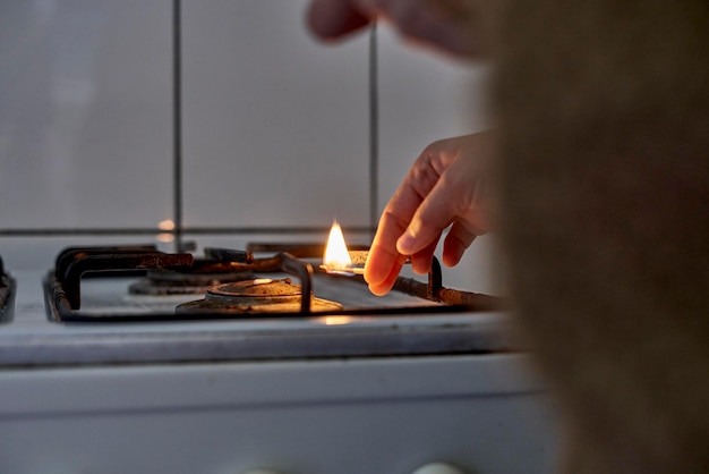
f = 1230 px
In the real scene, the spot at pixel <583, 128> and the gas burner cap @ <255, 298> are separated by 372mm, point to point.
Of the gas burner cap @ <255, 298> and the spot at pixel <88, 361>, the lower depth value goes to the spot at pixel <88, 361>.
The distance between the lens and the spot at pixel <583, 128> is 420mm.
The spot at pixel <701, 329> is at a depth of 426mm.
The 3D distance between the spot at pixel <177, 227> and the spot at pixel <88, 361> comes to 430mm.
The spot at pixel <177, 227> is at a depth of 1028mm.
